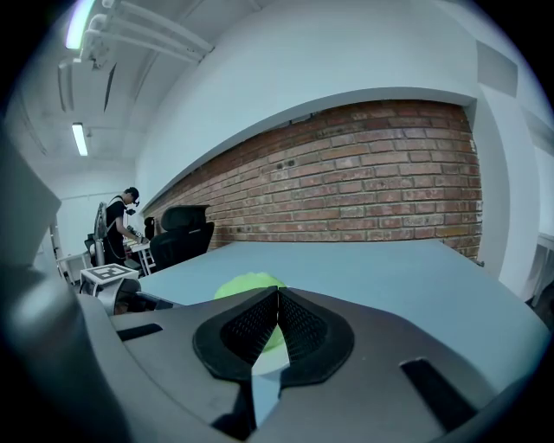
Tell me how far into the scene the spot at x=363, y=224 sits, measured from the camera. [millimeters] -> 543 mm.
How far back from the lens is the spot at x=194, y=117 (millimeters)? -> 816 mm.
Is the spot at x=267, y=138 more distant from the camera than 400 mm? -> Yes.
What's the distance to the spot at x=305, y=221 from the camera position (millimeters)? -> 678 mm.
